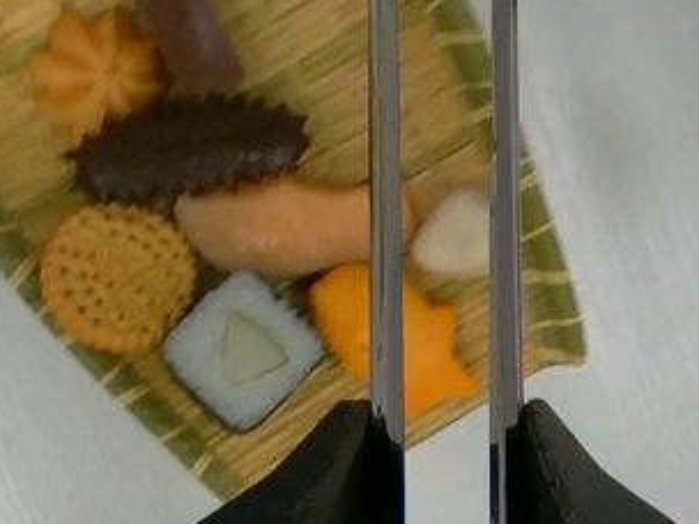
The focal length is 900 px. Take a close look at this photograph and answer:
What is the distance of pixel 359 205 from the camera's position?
0.302 m

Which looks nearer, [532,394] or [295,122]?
[295,122]

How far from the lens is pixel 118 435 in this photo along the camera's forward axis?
0.328 m

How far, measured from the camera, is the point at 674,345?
0.337 m

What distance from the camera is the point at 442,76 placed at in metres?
0.296

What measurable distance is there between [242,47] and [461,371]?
0.131m

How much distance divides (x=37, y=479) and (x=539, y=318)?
7.35 inches

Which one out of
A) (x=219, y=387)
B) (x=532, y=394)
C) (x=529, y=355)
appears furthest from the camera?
(x=532, y=394)

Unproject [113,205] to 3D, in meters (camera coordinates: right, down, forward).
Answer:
(-0.074, -0.018, 0.295)

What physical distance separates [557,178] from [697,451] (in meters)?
0.123

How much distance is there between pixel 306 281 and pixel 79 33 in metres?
0.105

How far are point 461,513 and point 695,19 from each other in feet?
0.675

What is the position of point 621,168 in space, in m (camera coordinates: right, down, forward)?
(0.102, -0.035, 0.329)

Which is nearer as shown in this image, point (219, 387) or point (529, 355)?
point (219, 387)

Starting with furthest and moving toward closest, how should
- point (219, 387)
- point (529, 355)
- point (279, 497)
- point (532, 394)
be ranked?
point (532, 394) → point (529, 355) → point (219, 387) → point (279, 497)

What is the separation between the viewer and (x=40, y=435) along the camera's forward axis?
0.326 m

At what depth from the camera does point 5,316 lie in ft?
1.054

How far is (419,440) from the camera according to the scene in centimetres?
31.0

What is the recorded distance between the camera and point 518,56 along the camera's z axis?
12.71 inches

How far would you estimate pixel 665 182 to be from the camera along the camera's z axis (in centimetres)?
33.1

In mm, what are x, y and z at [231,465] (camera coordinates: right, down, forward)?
(-39, 68, 303)
